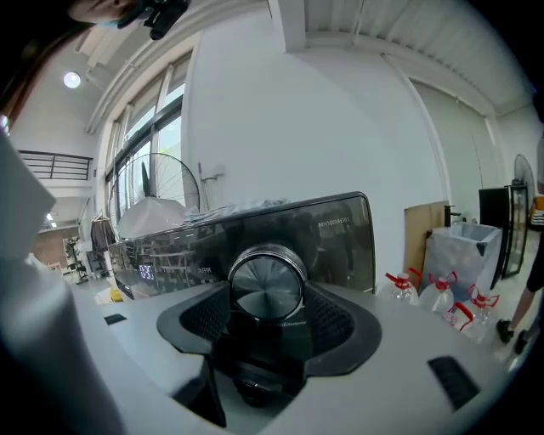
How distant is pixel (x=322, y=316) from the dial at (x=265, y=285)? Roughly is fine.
Straight line: 4cm.
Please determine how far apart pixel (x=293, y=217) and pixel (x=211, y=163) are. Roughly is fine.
102cm
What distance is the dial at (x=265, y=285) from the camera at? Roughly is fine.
About 9cm.
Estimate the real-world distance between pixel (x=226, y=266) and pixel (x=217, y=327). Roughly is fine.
That's roughly 6cm.
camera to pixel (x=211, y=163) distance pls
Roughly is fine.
91cm, roughly.
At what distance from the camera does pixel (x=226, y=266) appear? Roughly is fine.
The camera is 12cm from pixel (x=226, y=266).
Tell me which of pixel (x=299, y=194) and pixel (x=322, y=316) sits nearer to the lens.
Should be pixel (x=322, y=316).
